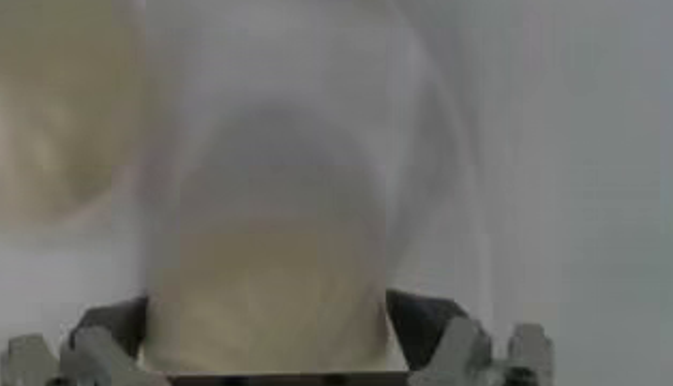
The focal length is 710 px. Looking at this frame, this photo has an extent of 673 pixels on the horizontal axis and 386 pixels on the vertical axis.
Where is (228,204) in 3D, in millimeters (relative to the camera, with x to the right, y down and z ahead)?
(-37, 4, 236)

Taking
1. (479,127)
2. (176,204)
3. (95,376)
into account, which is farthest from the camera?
(479,127)

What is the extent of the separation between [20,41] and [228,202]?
8.4 cm

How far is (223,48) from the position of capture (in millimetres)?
227

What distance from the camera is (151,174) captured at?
0.745 ft

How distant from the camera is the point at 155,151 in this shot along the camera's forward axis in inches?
8.93

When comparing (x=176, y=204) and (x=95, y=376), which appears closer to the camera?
(x=95, y=376)

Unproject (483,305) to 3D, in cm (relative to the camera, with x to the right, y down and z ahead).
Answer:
(5.0, 3.9, 25.5)

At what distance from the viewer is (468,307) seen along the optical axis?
25.5 cm

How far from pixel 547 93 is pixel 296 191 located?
0.345 feet

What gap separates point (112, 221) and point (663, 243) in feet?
0.70

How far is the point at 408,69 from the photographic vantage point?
0.774ft

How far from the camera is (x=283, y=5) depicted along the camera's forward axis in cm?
22.6

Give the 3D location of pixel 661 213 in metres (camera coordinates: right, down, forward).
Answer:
(0.127, 0.008, 0.295)

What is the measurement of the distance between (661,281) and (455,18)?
0.14m

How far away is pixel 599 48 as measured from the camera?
0.920 ft

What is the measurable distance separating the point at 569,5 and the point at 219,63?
0.14 m

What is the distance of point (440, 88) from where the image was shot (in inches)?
9.39

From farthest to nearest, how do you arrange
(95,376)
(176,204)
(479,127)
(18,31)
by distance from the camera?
(479,127) → (176,204) → (18,31) → (95,376)

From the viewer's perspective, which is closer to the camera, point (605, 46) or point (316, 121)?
point (316, 121)

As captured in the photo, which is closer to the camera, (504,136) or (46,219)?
(46,219)

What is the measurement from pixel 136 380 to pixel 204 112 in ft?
0.33

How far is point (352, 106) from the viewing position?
23.9 cm
